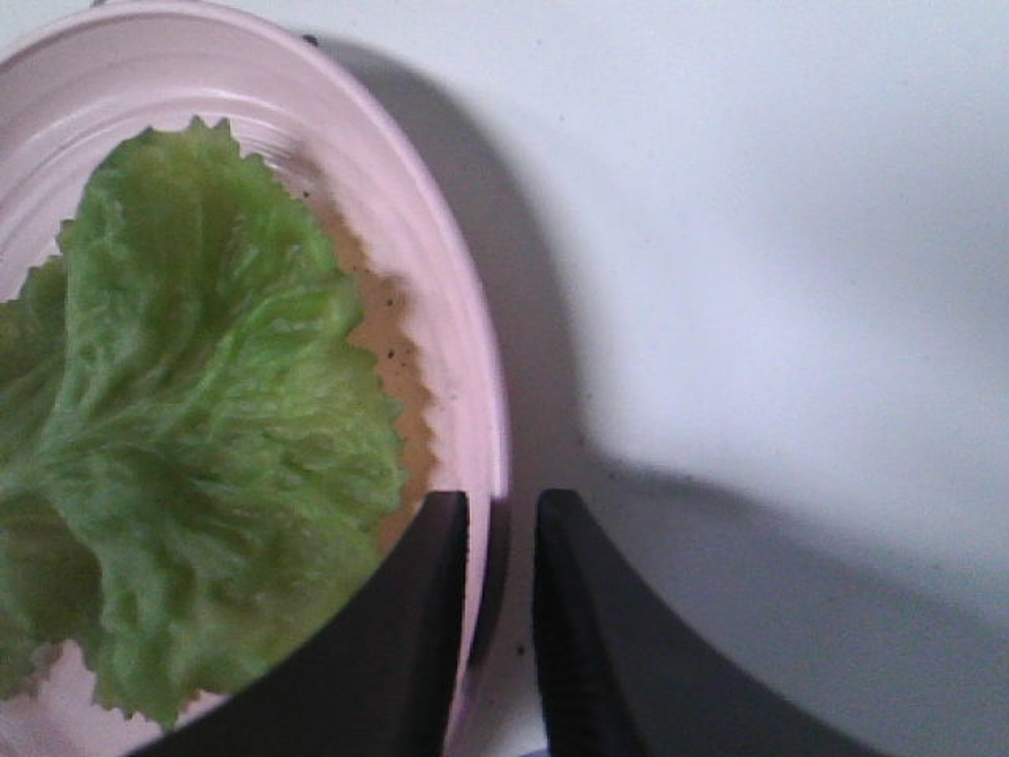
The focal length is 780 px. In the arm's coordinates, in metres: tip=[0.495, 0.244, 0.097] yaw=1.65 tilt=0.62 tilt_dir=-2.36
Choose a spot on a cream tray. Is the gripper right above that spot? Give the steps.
Cream tray: at (342, 139)
Spot straight below the gripper: (575, 526)
Error right in the image ≈ -0.048 m
Error up in the image ≈ 0.080 m
Image right, in the arm's axes = (cos(yaw), sin(yaw)) = (cos(1.65), sin(1.65)) = (-0.079, 0.997)
Image up, in the arm's axes = (-sin(yaw), cos(yaw)) = (-0.997, -0.079)
Move = error right × image right + error up × image up = -0.048 × (-0.079, 0.997) + 0.080 × (-0.997, -0.079) = (-0.076, -0.054) m
Target = tip + move = (0.495, 0.244) + (-0.076, -0.054) = (0.419, 0.190) m
Distance to move = √((-0.076)² + (-0.054)²) = 0.093 m
Lined up (within 0.02 m)? 0.093 ≥ 0.02, so no
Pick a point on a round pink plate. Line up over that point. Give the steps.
Round pink plate: at (428, 254)
Spot straight below the gripper: (575, 526)
Error right in the image ≈ -0.028 m
Error up in the image ≈ 0.054 m
Image right, in the arm's axes = (cos(yaw), sin(yaw)) = (cos(1.65), sin(1.65)) = (-0.079, 0.997)
Image up, in the arm's axes = (-sin(yaw), cos(yaw)) = (-0.997, -0.079)
Move = error right × image right + error up × image up = -0.028 × (-0.079, 0.997) + 0.054 × (-0.997, -0.079) = (-0.052, -0.032) m
Target = tip + move = (0.495, 0.244) + (-0.052, -0.032) = (0.443, 0.212) m
Distance to move = √((-0.052)² + (-0.032)²) = 0.061 m
Already lined up (within 0.02 m)? 0.061 ≥ 0.02, so no
